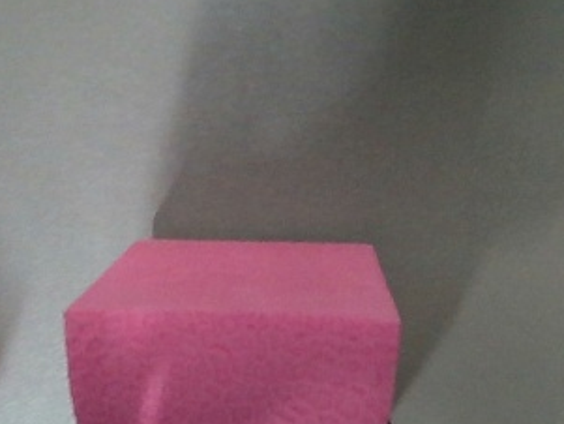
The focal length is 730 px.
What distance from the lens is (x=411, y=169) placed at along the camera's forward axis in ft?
0.613

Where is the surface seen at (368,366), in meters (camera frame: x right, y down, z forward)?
(0.015, 0.027, 0.129)

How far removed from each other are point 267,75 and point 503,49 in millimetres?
60

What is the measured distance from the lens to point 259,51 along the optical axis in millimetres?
185

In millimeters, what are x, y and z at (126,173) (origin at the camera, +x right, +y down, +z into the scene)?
(-41, -10, 192)

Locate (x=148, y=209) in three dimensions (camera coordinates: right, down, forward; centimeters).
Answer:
(-3.5, -0.1, 19.3)

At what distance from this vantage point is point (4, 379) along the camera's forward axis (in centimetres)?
20.3

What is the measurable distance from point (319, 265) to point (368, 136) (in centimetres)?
4.2

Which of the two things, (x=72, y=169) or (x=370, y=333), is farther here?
(x=72, y=169)

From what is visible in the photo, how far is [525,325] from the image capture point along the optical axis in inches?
7.54

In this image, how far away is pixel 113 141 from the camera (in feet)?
0.625

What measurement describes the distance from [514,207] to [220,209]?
76 mm

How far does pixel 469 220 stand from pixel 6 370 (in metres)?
0.133

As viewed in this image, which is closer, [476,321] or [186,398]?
[186,398]

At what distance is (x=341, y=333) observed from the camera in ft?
0.420

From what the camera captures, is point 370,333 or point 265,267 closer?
point 370,333

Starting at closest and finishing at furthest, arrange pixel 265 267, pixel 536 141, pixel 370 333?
pixel 370 333
pixel 265 267
pixel 536 141

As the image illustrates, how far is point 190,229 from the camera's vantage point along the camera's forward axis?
7.59 inches

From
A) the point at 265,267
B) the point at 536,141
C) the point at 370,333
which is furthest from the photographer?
the point at 536,141

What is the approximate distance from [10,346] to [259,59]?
0.104 meters

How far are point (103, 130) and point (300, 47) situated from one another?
0.056 meters

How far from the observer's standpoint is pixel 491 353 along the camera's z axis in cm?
19.3

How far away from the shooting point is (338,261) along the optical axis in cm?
16.7
